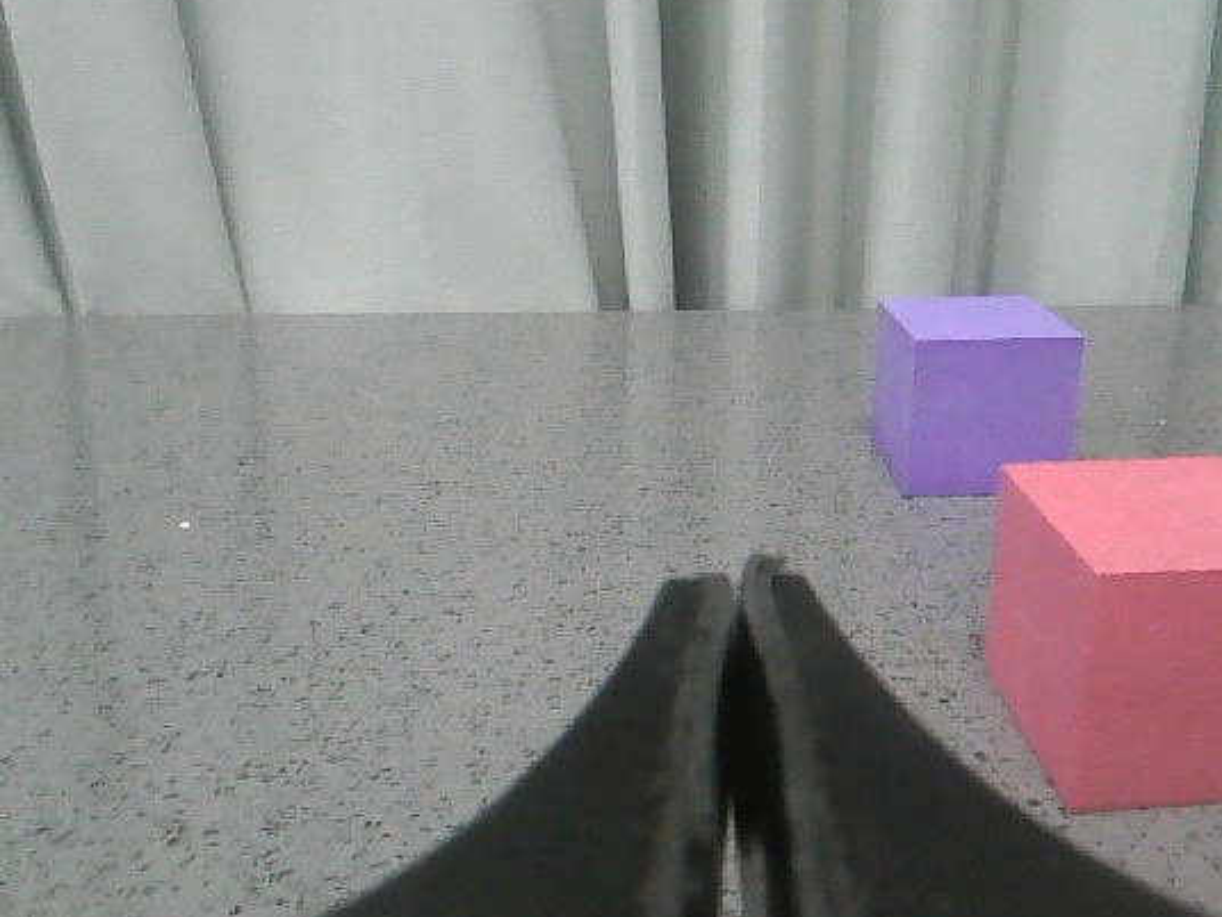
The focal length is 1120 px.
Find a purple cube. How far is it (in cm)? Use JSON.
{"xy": [976, 388], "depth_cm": 39.2}
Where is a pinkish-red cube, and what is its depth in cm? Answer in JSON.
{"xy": [1175, 626], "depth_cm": 23.4}
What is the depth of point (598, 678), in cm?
29.5
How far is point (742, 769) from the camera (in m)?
0.10
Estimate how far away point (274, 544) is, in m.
0.37
